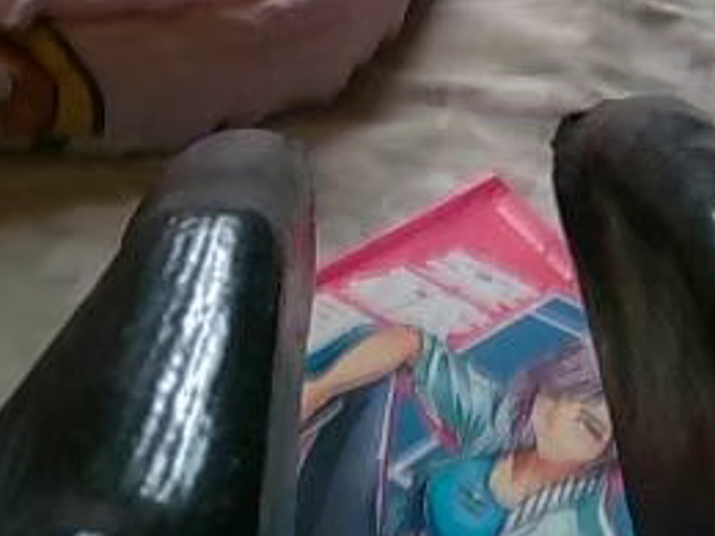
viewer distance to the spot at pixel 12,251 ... 37 cm
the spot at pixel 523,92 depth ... 42 cm
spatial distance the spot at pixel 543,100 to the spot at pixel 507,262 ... 8 cm
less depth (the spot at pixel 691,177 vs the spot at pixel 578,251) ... The spot at pixel 691,177
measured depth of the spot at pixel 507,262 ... 37 cm
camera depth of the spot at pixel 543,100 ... 42 cm
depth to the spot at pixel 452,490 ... 32 cm
